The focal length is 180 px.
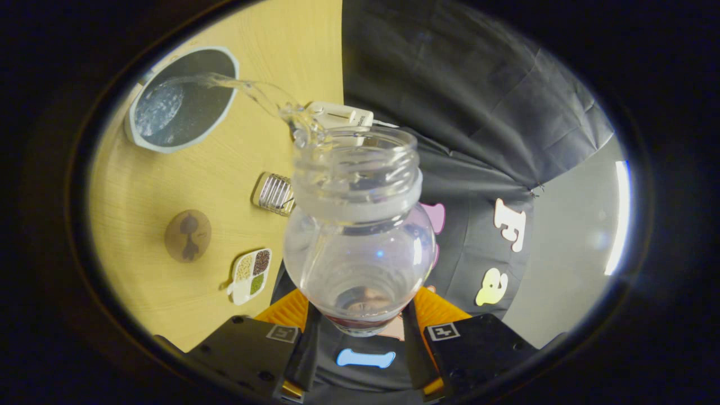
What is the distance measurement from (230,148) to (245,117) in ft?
0.209

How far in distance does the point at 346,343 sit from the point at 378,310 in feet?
2.544

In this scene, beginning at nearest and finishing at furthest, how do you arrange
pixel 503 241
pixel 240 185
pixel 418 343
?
pixel 418 343
pixel 240 185
pixel 503 241

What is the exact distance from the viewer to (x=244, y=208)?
0.295 m

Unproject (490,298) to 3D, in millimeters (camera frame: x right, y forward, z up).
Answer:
(634, 653, -508)

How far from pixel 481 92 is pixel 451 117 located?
0.706ft

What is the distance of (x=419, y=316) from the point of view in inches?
3.21

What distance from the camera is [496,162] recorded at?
781 mm

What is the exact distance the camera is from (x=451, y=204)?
77.8 centimetres

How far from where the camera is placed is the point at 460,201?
0.786m

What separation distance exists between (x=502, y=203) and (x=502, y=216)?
8.8 cm

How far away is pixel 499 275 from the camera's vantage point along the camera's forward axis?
68.8 cm

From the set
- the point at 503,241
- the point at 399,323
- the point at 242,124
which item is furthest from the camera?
the point at 503,241

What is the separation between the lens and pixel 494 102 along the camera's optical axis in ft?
1.616

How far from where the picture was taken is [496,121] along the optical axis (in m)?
0.571

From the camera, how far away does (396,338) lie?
1.934 feet

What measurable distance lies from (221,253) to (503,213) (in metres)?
1.138

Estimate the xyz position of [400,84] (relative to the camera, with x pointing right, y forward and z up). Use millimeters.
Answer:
(158, 600, 612)

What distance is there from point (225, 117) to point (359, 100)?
0.750 meters

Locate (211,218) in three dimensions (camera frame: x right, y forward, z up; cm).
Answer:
(-24.0, 21.8, -1.6)

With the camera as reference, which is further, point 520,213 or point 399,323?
point 520,213

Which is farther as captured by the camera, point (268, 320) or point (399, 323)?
point (399, 323)

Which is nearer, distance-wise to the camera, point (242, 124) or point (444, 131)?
point (242, 124)
